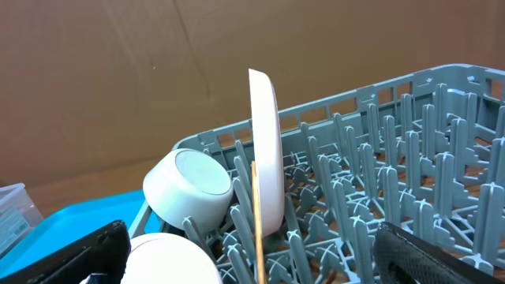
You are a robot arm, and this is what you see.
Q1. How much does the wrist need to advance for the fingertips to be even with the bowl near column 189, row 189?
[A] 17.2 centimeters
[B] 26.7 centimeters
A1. A

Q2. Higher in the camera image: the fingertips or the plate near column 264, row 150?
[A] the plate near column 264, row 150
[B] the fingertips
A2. A

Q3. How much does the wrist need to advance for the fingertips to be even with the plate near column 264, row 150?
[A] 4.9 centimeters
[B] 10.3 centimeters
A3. B

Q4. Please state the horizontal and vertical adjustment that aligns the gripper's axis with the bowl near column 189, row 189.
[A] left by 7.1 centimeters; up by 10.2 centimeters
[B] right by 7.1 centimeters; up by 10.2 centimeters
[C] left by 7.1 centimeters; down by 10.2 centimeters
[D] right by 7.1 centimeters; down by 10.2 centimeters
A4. C

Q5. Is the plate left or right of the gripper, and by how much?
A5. right by 1.0 centimeters

